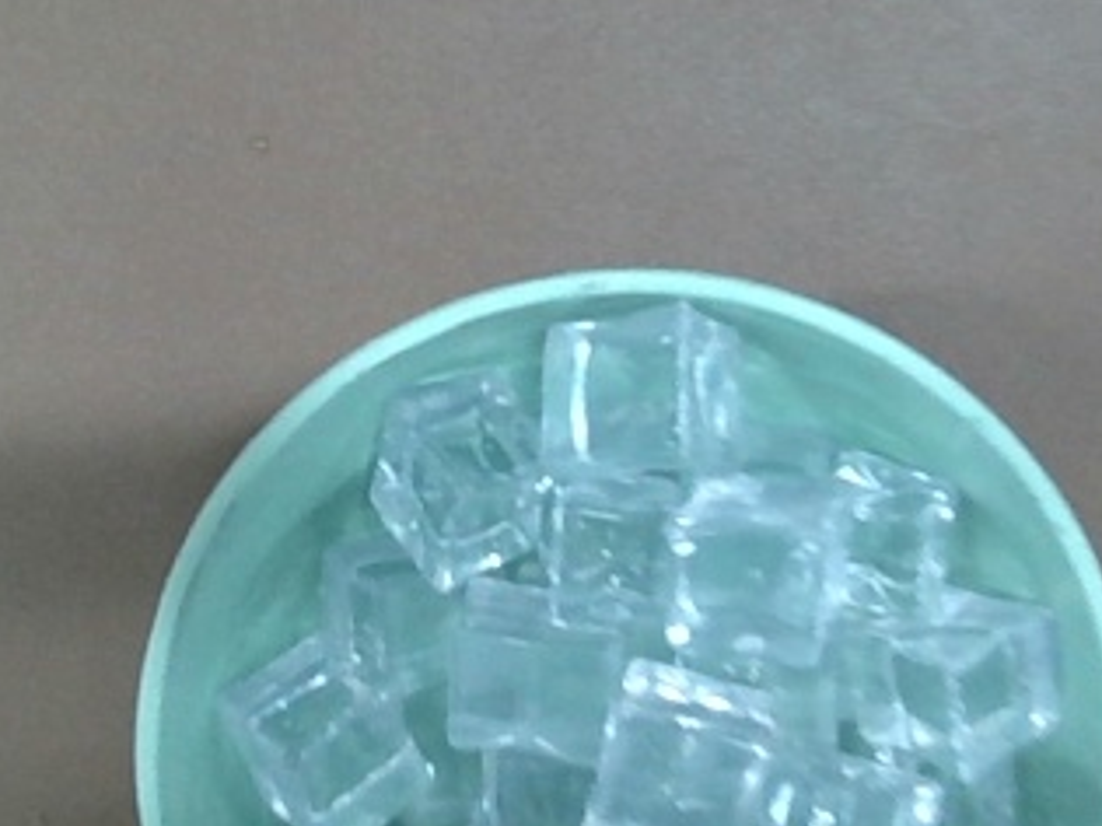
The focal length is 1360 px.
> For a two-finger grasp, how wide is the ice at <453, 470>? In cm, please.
2.4 cm
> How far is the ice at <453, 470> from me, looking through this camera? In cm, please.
18.8 cm
